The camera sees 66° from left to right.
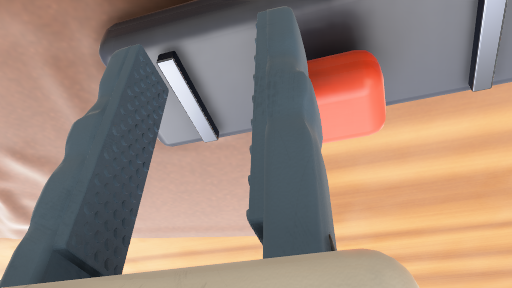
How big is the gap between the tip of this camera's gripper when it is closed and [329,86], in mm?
28

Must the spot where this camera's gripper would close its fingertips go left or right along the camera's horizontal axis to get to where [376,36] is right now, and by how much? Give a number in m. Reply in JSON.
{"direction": "right", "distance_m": 0.045}

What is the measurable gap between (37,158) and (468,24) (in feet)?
0.832

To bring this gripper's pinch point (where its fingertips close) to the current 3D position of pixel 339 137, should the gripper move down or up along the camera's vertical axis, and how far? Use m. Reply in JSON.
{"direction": "down", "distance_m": 0.032}

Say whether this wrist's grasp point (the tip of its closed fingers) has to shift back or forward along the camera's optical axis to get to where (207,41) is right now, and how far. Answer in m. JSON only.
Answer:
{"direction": "forward", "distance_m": 0.029}

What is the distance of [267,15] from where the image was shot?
12.0 cm

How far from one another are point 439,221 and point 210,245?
0.620 feet

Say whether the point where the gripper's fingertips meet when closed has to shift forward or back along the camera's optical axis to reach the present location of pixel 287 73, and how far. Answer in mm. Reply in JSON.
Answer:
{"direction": "back", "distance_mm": 34}

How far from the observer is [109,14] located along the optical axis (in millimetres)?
177

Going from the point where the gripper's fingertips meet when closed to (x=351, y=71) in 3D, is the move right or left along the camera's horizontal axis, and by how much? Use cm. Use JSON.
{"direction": "right", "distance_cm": 3.0}

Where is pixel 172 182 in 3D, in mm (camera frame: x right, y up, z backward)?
(-58, -27, -277)

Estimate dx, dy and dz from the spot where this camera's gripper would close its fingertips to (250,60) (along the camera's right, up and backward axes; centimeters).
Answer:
(-0.5, 0.1, -3.5)

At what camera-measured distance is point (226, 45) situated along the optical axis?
16.2cm

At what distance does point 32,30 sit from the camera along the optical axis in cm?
18.5

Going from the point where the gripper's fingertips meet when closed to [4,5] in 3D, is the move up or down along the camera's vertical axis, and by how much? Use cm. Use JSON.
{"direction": "up", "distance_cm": 2.7}

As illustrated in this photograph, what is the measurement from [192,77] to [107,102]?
0.209 ft

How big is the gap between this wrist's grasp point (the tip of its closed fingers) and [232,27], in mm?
29

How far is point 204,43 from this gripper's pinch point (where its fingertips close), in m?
0.038

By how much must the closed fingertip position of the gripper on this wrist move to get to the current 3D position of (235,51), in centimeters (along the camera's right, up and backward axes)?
(-1.1, 0.4, -3.2)

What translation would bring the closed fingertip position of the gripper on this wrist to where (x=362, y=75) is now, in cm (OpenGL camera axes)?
(3.4, -1.1, -0.4)
